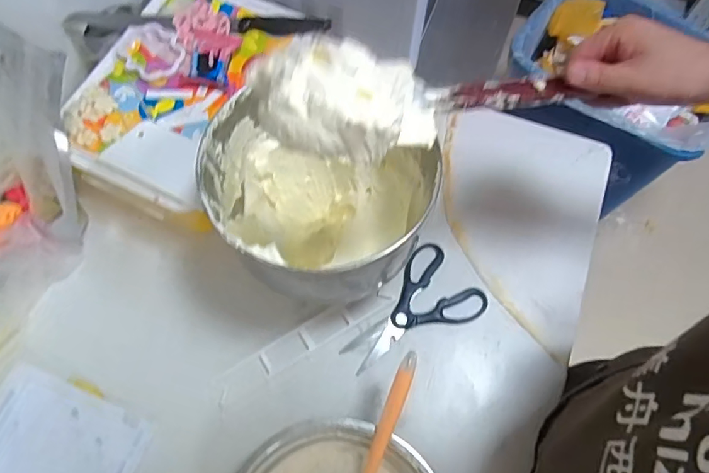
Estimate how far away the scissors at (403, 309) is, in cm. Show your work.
Edges: (340, 353), (444, 254)
Actual span across the line of sight ≈ 18.0 cm
Span in pixels = √((444 − 340)² + (353 − 254)²) = 144 px
Focal length ≈ 500 px
Depth = focal length × actual span / span in pixels = 500 × 18.0 / 144 = 62.5 cm
